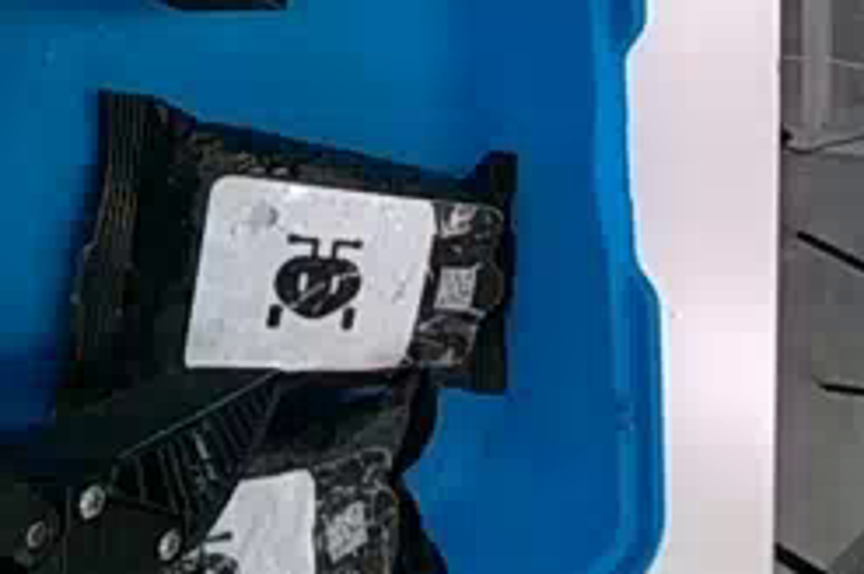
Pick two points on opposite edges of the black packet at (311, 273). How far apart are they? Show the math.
True span ~ 12.4 cm
Edge pixels: (86, 248), (507, 295)
Apparent span = sqrt((507 - 86)**2 + (295 - 248)**2) = 424 px
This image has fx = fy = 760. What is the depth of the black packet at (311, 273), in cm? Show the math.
Depth = focal length * true span / apparent span = 760 * 12.4 / 424 = 22.2 cm
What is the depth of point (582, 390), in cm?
27.4
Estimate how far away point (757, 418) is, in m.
0.469
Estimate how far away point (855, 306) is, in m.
2.246
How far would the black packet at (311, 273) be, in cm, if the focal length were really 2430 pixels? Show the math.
Depth = focal length * true span / apparent span = 2430 * 12.4 / 424 = 71.1 cm
